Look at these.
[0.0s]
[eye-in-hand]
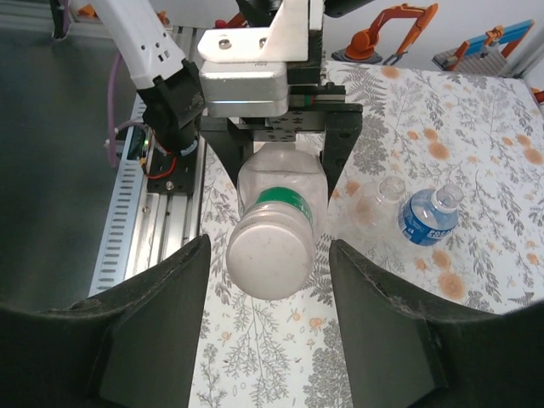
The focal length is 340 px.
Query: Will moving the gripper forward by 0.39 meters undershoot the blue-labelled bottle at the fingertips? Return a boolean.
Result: false
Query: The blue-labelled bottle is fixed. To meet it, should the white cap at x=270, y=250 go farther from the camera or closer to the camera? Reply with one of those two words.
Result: farther
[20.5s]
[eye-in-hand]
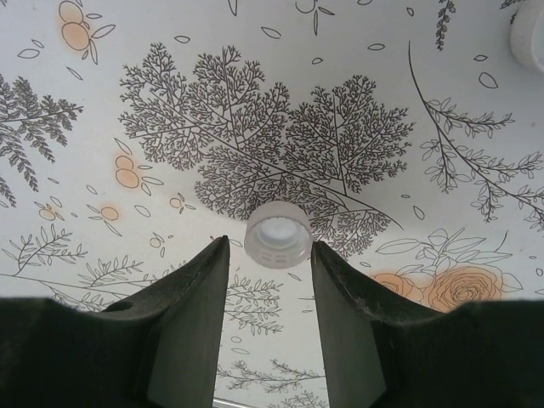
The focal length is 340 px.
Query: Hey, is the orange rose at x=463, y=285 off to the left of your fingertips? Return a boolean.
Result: false
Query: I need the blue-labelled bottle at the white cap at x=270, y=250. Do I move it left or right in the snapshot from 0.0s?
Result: left
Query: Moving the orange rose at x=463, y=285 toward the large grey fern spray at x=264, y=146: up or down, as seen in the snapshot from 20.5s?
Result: up
